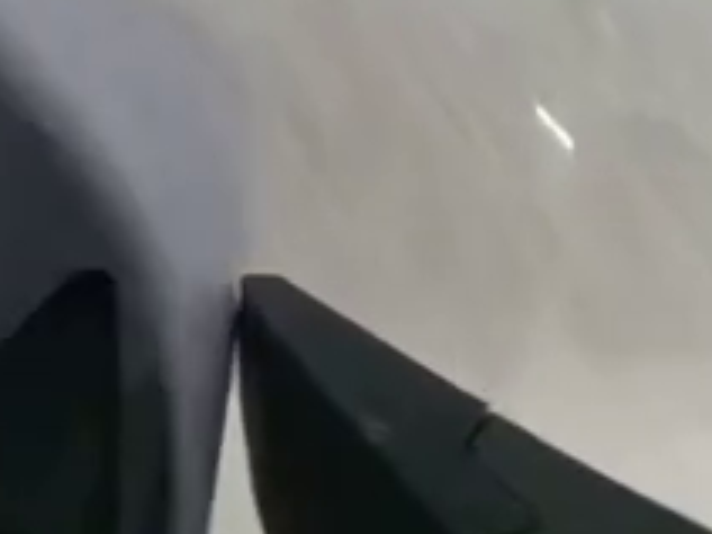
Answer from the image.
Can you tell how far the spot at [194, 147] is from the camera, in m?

0.180 m

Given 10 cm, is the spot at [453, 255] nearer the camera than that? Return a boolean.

False

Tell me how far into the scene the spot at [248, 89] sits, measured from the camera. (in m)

0.180 m

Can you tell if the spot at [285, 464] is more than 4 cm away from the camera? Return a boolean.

True

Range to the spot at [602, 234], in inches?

7.3 in

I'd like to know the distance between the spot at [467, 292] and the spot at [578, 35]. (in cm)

4.4 cm

